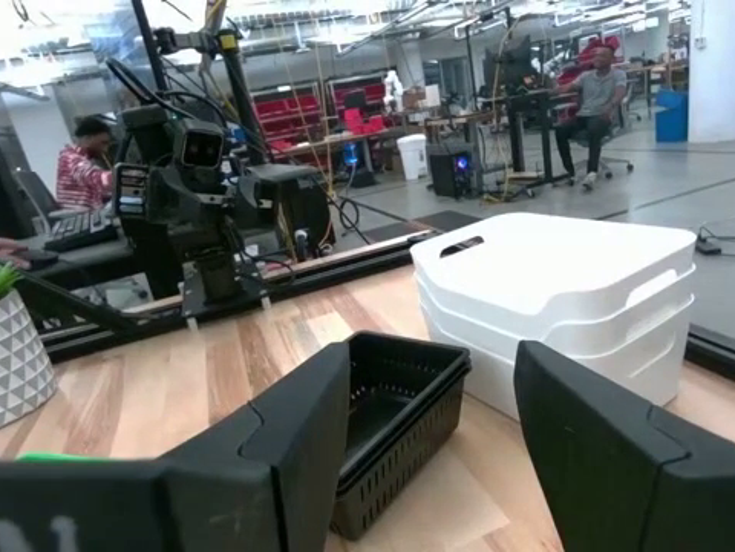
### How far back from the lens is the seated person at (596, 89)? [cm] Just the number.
402.8

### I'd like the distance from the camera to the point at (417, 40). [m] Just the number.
4.486

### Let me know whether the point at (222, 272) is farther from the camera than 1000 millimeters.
nope

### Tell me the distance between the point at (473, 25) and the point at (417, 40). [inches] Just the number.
20.8

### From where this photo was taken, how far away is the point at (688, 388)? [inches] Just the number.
15.8

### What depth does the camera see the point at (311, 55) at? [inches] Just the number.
170.9

